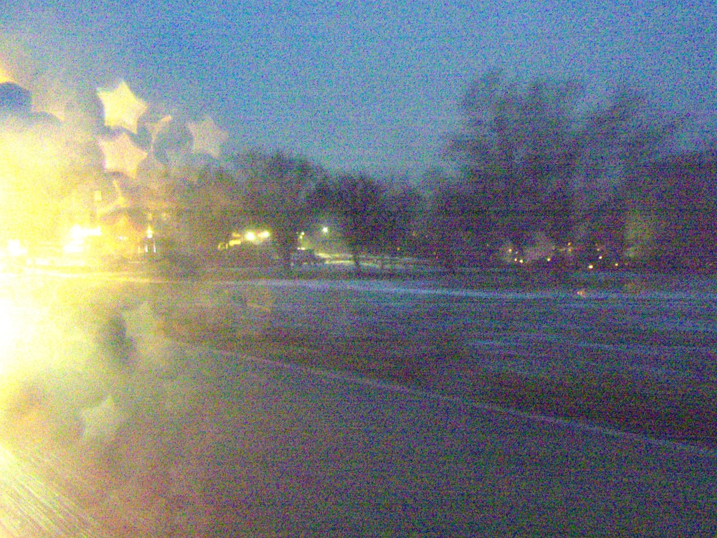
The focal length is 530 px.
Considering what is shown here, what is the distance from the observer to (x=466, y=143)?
2043 centimetres

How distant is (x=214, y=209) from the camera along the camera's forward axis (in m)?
39.1

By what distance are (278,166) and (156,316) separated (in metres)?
24.6

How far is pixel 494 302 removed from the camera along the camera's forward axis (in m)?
15.0

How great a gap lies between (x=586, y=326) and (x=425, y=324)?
9.19 ft

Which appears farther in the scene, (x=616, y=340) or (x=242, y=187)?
(x=242, y=187)

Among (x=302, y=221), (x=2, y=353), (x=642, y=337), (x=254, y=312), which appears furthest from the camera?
(x=302, y=221)

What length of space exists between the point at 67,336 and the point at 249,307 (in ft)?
14.9

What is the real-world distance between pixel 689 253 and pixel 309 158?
49.3 m

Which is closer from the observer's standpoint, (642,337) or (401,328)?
(642,337)

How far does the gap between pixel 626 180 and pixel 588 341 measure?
15.7 meters

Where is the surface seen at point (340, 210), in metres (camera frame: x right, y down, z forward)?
(-1.33, -4.29, 39.69)

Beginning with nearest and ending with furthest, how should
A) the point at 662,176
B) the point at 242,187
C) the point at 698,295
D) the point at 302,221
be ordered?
the point at 698,295 < the point at 662,176 < the point at 302,221 < the point at 242,187

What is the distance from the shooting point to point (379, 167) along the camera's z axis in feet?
105

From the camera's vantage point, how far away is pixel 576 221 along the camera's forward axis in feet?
71.9

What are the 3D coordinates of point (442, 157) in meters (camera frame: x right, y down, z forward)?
(3.49, -4.52, 21.78)

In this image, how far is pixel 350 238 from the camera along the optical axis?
4869 centimetres

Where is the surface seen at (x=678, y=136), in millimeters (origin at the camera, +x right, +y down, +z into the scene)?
(12534, -5034, 20414)

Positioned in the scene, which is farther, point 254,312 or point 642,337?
point 254,312

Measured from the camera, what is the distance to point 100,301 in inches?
669

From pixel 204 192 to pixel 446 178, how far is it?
24223mm

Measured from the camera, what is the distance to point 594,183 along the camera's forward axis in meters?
20.9

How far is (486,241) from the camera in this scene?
1788 inches
